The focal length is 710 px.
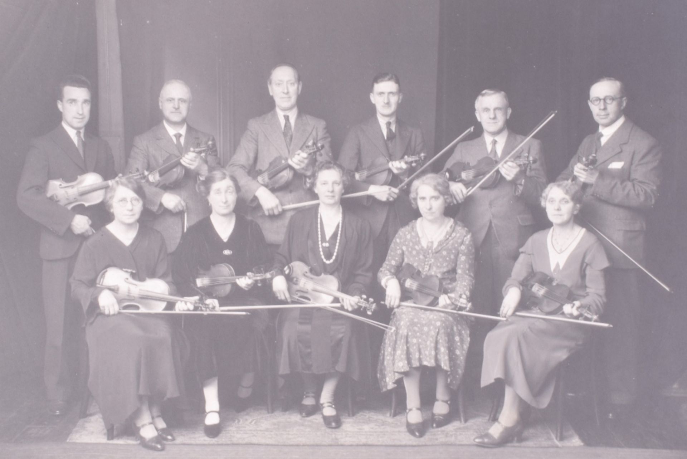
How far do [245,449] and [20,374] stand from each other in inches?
69.8

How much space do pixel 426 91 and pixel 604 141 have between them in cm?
140

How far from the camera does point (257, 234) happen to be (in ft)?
13.4

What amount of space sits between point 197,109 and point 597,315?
3004 mm

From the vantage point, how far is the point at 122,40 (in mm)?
4637

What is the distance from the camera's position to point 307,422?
12.5 feet

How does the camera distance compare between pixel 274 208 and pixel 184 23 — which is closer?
pixel 274 208

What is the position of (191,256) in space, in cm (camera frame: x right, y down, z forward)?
(-85, 15, 396)

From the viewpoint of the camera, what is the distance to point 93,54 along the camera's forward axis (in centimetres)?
455

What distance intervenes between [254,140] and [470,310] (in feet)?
5.40

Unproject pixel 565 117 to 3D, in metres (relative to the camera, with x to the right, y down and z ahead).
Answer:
(1.48, -0.75, 4.72)

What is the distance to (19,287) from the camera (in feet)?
14.4

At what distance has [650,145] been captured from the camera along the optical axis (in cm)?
394

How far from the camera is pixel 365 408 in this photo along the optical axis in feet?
13.2

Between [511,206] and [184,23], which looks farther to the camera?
[184,23]

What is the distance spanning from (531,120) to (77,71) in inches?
117

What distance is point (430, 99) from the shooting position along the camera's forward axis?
5008 millimetres

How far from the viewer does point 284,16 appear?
5012 millimetres

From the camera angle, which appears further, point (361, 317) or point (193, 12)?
point (193, 12)

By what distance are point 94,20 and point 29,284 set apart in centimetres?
174

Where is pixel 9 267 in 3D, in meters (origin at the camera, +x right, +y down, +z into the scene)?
(-2.03, 0.23, 4.30)
